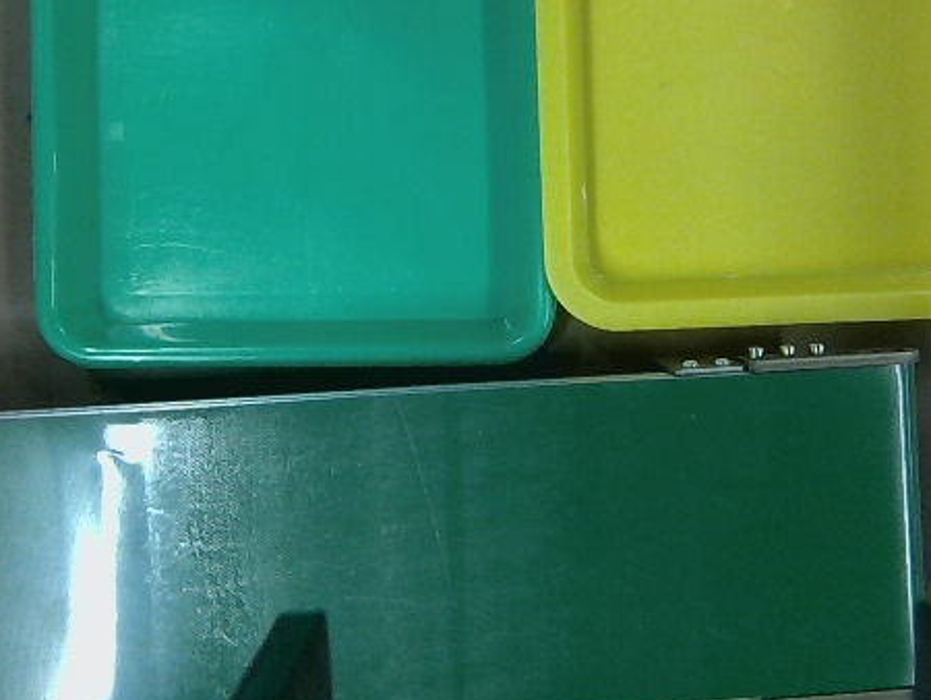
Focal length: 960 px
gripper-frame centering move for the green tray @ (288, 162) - left: 14 centimeters and up: 9 centimeters
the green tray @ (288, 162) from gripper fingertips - 38 centimeters
